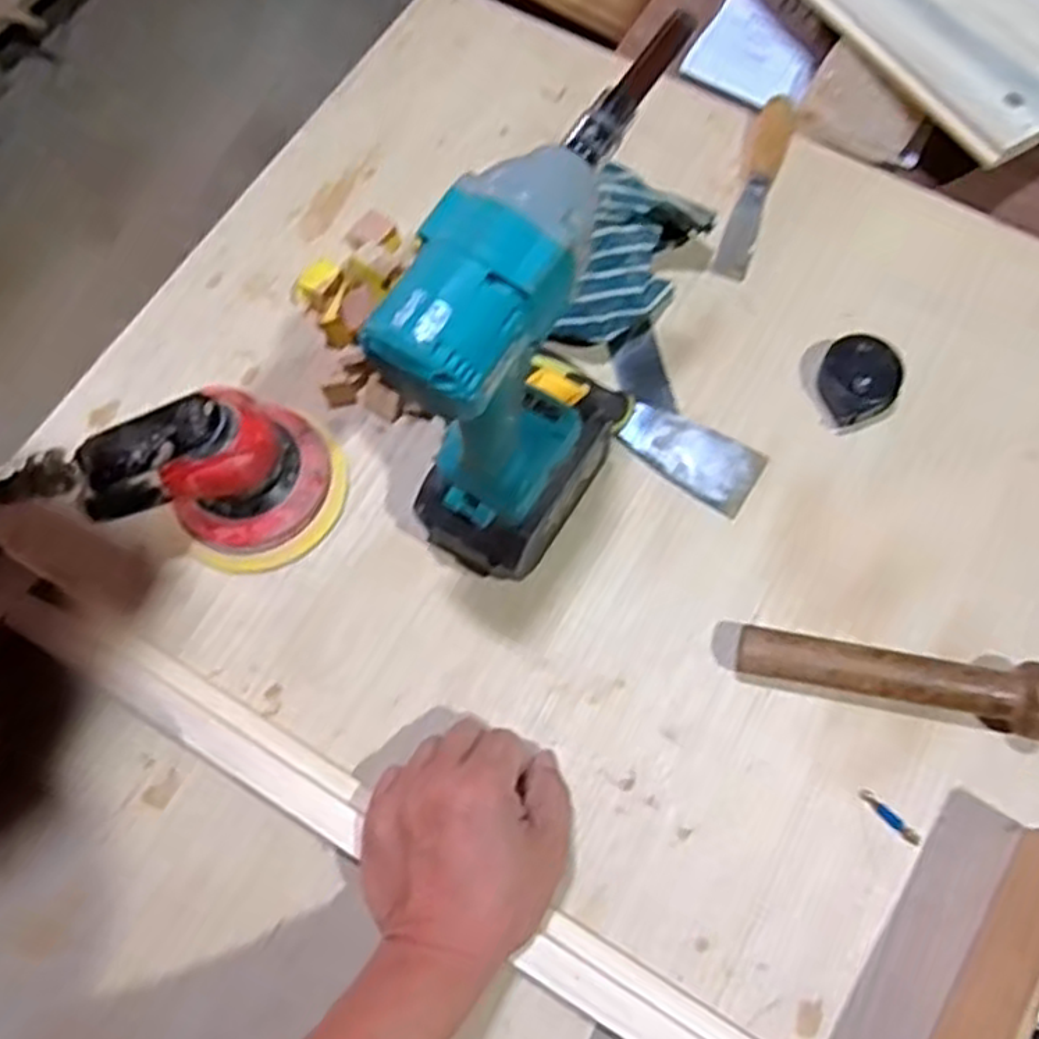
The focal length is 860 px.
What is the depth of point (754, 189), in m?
0.658
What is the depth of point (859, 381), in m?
0.592
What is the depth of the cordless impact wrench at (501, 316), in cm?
47.0
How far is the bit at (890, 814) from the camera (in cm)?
51.4
